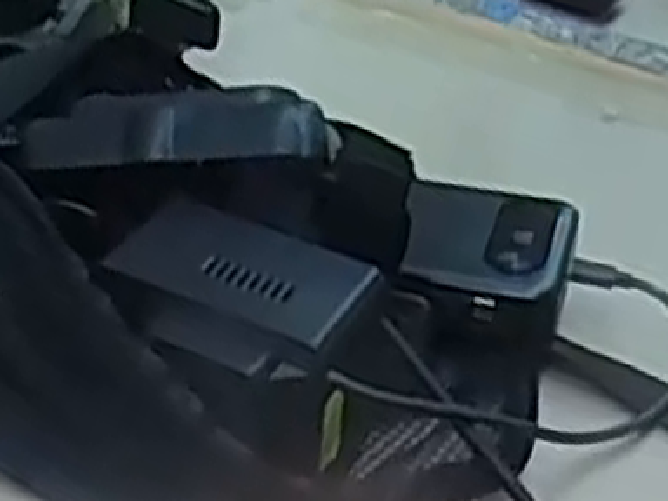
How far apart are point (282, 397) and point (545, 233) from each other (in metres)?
0.157

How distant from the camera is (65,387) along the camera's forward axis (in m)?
0.410

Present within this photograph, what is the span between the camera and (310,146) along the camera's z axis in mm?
425

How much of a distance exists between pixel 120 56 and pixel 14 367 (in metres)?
0.119

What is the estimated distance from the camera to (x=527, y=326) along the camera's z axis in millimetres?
475

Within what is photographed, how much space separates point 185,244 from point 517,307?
122 mm

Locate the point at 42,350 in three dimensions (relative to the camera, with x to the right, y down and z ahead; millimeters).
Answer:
(-87, 30, 413)

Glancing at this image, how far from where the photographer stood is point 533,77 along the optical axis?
69.6cm

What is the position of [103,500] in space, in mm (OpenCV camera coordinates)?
(-68, 74, 411)

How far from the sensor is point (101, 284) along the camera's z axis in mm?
399

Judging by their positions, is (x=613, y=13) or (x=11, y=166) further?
(x=613, y=13)

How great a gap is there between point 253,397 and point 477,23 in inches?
16.21

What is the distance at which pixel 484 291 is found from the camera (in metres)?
0.476

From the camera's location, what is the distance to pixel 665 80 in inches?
27.35

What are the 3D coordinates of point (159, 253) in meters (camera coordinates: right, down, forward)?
(-0.052, 0.001, 0.412)

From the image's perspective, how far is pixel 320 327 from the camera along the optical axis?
1.270 ft

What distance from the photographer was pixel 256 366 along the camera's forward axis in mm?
378

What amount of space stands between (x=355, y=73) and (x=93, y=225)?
0.300 meters
